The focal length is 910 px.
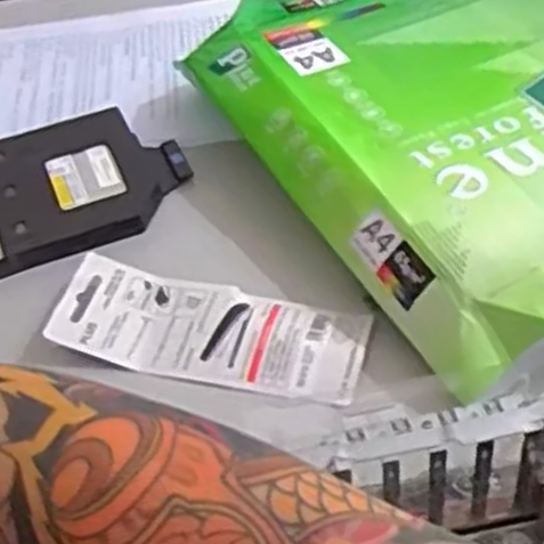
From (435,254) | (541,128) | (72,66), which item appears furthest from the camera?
(72,66)

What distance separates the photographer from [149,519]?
0.964ft

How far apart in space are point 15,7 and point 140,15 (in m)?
0.14

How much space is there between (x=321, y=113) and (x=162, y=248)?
14.5 cm

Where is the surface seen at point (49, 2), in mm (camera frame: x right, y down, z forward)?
(-226, -273, 930)

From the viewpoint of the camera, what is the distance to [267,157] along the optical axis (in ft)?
2.02

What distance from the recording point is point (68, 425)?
1.043 feet

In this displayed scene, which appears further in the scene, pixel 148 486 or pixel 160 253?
pixel 160 253

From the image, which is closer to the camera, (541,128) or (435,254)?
(435,254)

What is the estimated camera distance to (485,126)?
567 mm

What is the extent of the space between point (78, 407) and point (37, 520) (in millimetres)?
41

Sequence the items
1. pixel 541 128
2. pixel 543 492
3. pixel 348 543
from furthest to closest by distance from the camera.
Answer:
pixel 541 128 > pixel 543 492 > pixel 348 543

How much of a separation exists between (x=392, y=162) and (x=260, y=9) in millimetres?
217

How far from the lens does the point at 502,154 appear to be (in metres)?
0.54

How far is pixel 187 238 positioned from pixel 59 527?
0.35m

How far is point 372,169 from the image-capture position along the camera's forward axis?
0.54 metres

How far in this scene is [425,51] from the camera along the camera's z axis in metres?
0.65

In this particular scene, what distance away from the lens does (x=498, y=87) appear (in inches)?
23.67

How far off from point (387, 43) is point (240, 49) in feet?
0.35

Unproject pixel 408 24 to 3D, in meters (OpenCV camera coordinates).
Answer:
(0.101, -0.182, 0.675)

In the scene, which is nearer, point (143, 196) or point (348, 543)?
point (348, 543)

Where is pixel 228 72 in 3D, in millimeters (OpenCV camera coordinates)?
(-31, -141, 647)

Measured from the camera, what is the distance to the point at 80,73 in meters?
0.80
